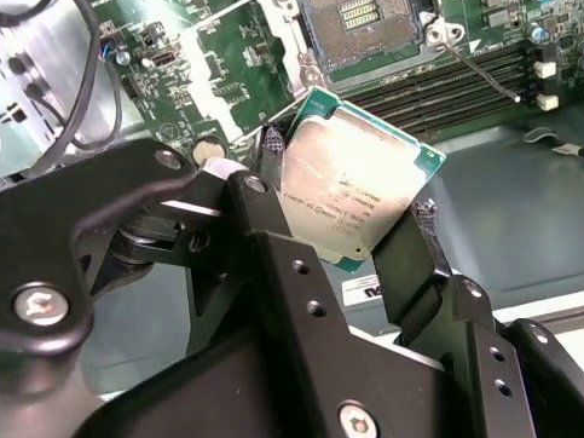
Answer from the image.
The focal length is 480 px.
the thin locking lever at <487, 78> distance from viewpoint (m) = 0.266
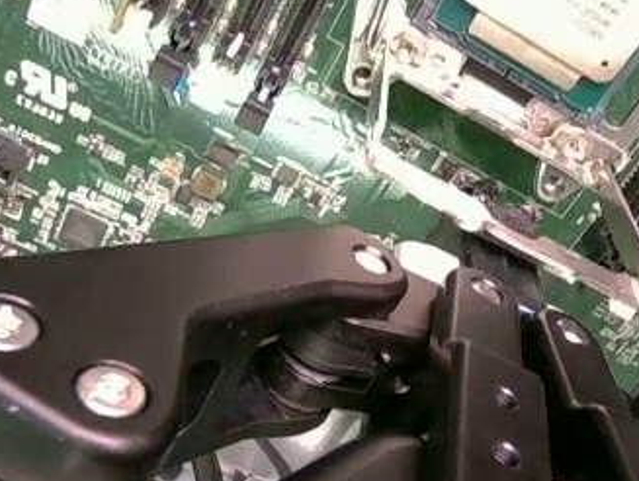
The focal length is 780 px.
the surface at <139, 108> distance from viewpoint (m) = 0.197
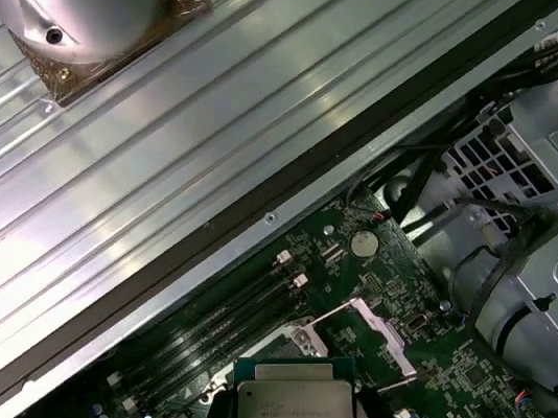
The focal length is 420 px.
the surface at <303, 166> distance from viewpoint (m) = 0.167
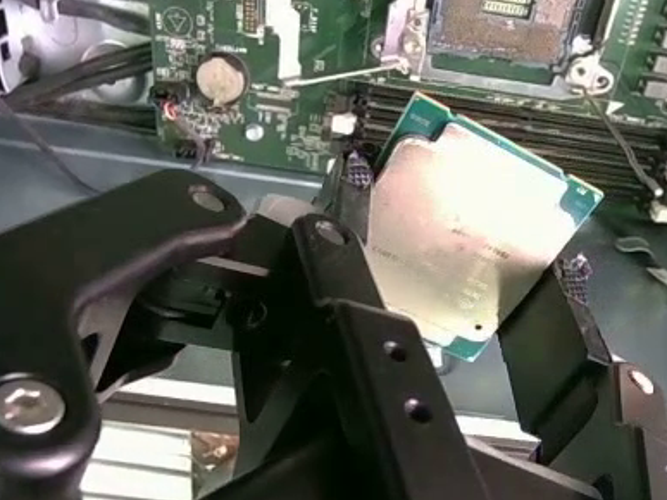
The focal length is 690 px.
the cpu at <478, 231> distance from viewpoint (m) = 0.145
